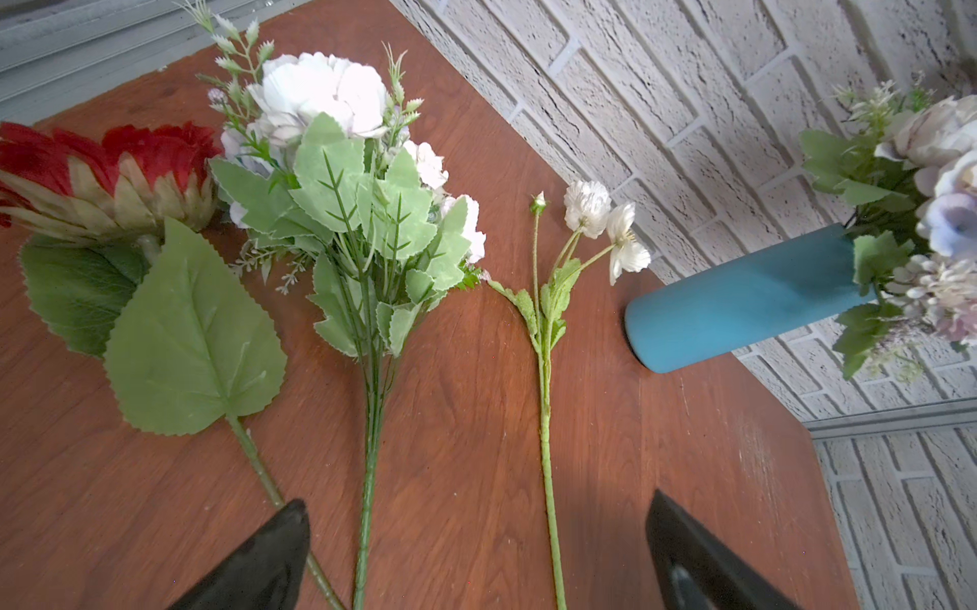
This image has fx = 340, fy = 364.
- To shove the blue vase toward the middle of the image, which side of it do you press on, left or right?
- Right.
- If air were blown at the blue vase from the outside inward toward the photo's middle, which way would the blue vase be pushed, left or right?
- Left.
